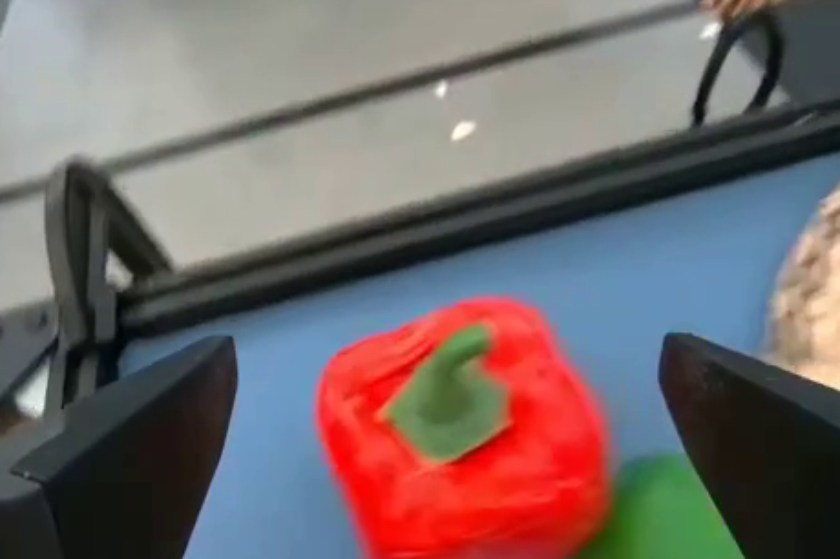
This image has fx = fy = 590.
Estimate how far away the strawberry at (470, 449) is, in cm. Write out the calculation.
Real span ≈ 6.2 cm
Edges: (346, 497), (596, 401)
Apparent span = sqrt((596 - 346)^2 + (497 - 401)^2) = 268 px
Depth = focal length * real span / apparent span = 590 * 6.2 / 268 = 13.6 cm
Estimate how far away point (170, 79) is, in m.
1.701
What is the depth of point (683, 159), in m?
0.233
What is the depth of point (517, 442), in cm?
13.0
